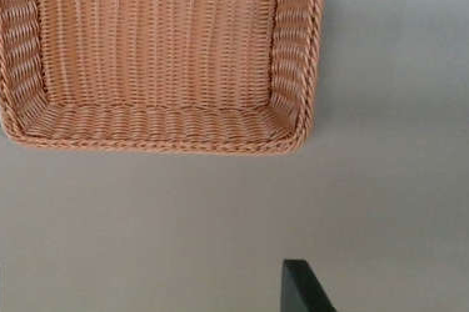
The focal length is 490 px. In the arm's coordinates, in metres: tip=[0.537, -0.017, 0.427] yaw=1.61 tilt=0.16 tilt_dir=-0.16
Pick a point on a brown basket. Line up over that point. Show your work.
Brown basket: at (154, 35)
Where the gripper would land: (172, 68)
Error right in the image ≈ -0.020 m
Error up in the image ≈ 0.041 m
Image right, in the arm's axes = (cos(yaw), sin(yaw)) = (cos(1.61), sin(1.61)) = (-0.039, 0.999)
Image up, in the arm's axes = (-sin(yaw), cos(yaw)) = (-0.999, -0.039)
Move = error right * image right + error up * image up = -0.020 * (-0.039, 0.999) + 0.041 * (-0.999, -0.039) = (-0.040, -0.022) m
Goal = tip + move = (0.537, -0.017) + (-0.040, -0.022) = (0.497, -0.039) m
Length of the move = sqrt((-0.040)^2 + (-0.022)^2) = 0.046 m
Lined up before the move (within 0.02 m)? 0.046 >= 0.02, so no
